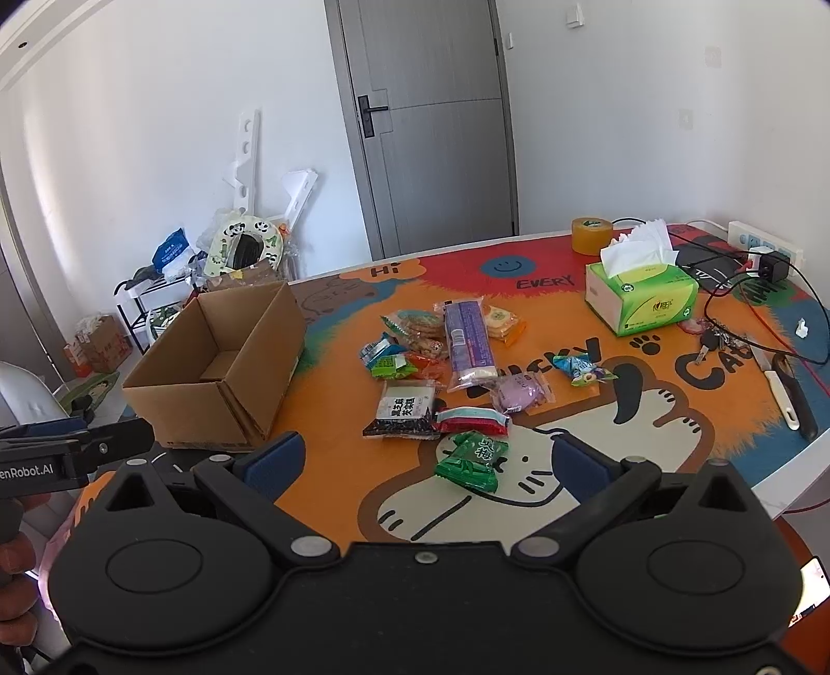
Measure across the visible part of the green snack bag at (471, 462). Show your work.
Physical size ≈ 4.4 cm
Edges: (463, 486), (482, 434)
Size in the image = √((482 - 463)² + (486 - 434)²) = 55 px
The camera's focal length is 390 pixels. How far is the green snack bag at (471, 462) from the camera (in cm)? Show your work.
Distance = focal length × physical size / size in the image = 390 × 4.4 / 55 = 31.2 cm
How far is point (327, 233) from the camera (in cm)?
198.8
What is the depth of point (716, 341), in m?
0.386
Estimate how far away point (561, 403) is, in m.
0.362
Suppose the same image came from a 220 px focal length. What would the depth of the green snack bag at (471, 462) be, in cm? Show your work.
Distance = focal length × physical size / size in the image = 220 × 4.4 / 55 = 17.6 cm
